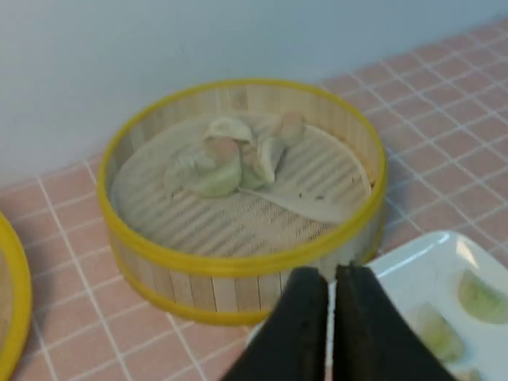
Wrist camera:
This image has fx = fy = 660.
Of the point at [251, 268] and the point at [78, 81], the point at [251, 268] is lower.
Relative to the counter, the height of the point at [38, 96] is 0.092m.
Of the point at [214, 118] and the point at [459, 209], the point at [214, 118] is higher.
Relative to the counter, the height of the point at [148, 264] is 0.052m.
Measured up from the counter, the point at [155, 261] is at 0.063m.
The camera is 0.458m above the counter.
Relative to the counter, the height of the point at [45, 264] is 0.000m.
